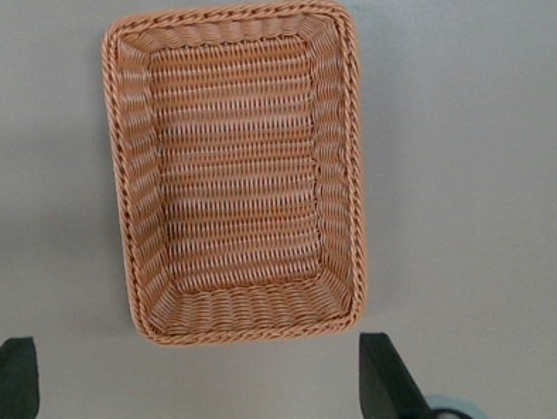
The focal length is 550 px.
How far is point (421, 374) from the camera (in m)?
0.639
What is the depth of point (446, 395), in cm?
64.3
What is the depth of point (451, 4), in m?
0.571
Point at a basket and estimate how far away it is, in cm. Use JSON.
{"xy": [233, 99], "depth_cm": 58.7}
